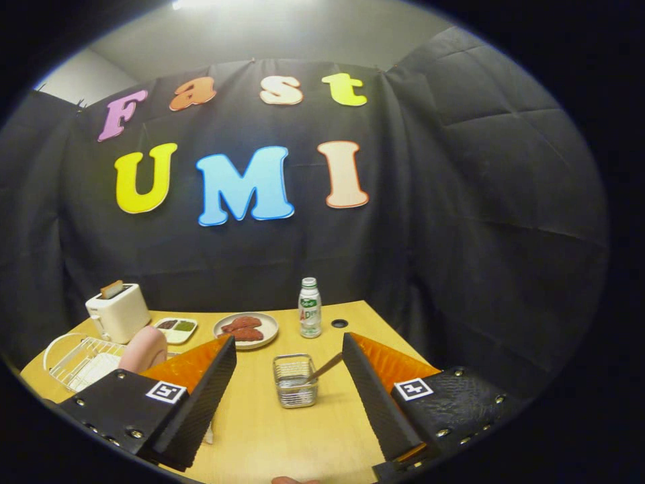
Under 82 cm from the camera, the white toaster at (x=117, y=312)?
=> Yep
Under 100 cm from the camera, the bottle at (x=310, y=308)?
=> Yep
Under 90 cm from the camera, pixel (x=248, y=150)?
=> Yep
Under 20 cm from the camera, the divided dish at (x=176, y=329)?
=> Nope
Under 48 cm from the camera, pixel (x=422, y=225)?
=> Nope
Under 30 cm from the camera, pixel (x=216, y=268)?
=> Nope
